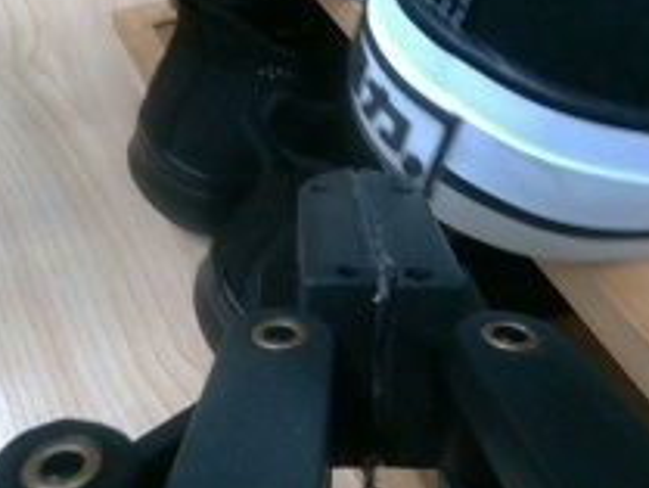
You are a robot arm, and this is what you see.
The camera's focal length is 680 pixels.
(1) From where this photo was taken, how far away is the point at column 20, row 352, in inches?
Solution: 11.5 in or so.
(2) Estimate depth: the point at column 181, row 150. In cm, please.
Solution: It's 28.6 cm away.
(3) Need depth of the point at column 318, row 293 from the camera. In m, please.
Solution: Its depth is about 0.082 m.
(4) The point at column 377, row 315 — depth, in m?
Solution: Around 0.083 m.
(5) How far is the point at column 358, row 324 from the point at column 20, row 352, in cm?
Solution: ~25.2 cm
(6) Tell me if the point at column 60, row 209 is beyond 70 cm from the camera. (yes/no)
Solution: no
